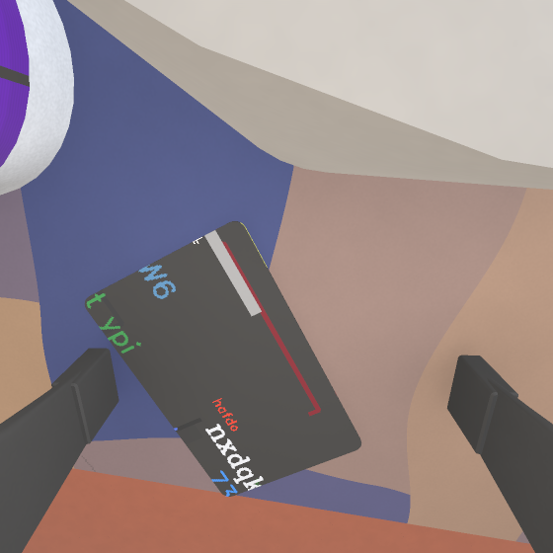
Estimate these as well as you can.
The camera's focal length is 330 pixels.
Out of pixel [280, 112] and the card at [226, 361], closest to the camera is pixel [280, 112].
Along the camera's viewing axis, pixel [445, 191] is 3 inches out.
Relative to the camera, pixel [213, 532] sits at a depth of 47 inches.
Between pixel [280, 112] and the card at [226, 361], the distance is 4 inches.
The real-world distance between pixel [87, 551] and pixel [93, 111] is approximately 67 inches.
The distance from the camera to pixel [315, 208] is 4 inches.
